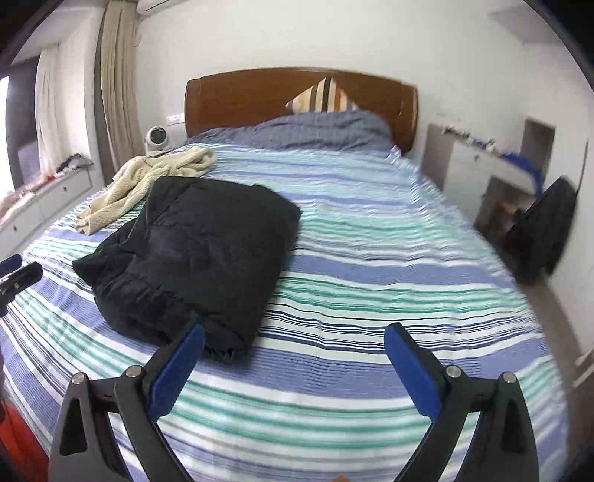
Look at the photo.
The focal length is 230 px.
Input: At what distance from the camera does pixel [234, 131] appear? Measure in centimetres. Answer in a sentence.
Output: From the lens, pixel [234, 131] is about 146.0cm away.
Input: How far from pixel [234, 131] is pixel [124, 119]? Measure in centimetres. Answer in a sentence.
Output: Pixel [124, 119] and pixel [234, 131] are 123.9cm apart.
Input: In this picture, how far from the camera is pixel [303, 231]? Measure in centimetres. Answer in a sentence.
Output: In camera coordinates, pixel [303, 231] has a depth of 50.0cm.
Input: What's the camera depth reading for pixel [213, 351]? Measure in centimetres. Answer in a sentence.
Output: Pixel [213, 351] lies at roughly 23.1cm from the camera.
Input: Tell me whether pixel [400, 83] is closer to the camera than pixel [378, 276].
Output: No.
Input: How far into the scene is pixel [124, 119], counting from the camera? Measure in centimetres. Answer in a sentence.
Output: Pixel [124, 119] has a depth from the camera of 143.4cm.
